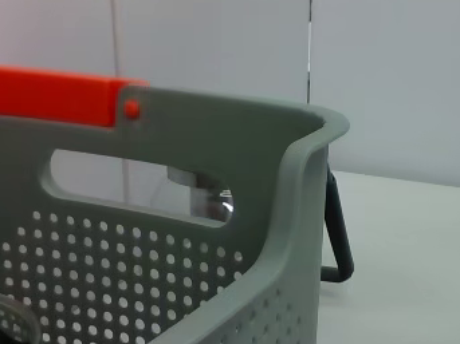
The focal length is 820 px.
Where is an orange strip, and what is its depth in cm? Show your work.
Position in the image: (55, 97)
Opposite edges: (14, 116), (17, 69)
Apparent size = sqrt((17 - 14)^2 + (116 - 69)^2) = 47 px
Physical size ≈ 2.3 cm
Distance = focal length * physical size / apparent size = 820 * 2.3 / 47 = 40.1 cm
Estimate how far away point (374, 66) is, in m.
0.916
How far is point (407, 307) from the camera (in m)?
0.613
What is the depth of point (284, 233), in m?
0.277
